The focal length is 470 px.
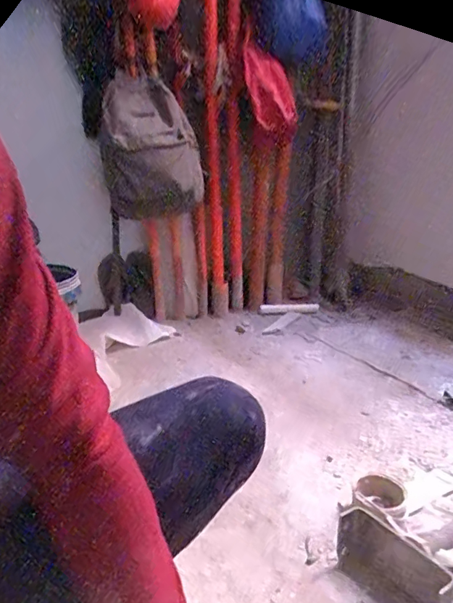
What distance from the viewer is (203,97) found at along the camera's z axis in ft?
5.548

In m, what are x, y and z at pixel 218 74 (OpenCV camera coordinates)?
(-0.029, -0.779, 1.620)

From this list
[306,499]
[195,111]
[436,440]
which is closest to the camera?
[306,499]

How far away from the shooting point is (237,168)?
1.777 metres

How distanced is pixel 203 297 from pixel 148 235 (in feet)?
1.080

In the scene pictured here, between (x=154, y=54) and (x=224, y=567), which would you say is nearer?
(x=224, y=567)

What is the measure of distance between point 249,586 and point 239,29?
4.802 feet

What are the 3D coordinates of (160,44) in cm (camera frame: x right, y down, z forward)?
(-22.7, -88.0, 161.5)

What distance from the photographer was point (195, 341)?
161.2cm

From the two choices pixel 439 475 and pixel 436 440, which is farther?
pixel 436 440

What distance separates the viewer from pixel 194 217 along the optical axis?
1755mm

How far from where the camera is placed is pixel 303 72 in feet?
4.346

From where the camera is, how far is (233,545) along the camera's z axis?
74.8cm

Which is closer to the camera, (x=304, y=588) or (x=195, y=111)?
(x=304, y=588)

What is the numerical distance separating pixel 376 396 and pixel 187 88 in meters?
1.251

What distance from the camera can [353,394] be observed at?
1.255 metres

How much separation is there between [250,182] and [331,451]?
1355 mm

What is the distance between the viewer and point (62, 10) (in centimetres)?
146.5

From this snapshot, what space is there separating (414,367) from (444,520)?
0.654 m

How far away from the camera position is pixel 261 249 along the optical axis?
7.359ft

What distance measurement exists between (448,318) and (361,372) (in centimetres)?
59.4

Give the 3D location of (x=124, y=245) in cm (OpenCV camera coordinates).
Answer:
(-36.8, -20.3, 169.8)

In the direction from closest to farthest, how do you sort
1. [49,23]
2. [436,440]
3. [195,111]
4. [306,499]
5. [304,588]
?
[304,588] < [306,499] < [436,440] < [49,23] < [195,111]
